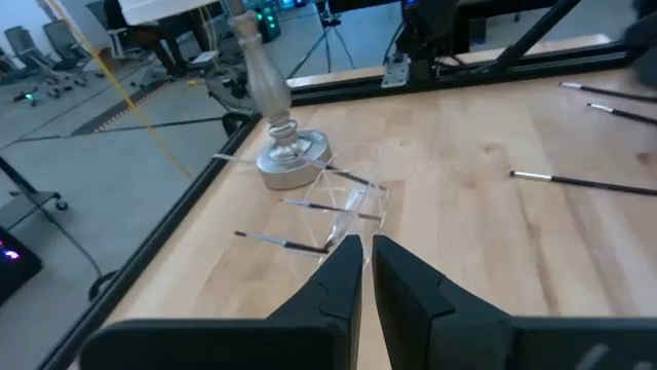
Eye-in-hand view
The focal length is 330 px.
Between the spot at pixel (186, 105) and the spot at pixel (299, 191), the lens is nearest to the spot at pixel (299, 191).
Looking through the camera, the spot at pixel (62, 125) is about 4.22 m away.
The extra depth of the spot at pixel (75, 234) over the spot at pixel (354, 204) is 1.74 m.
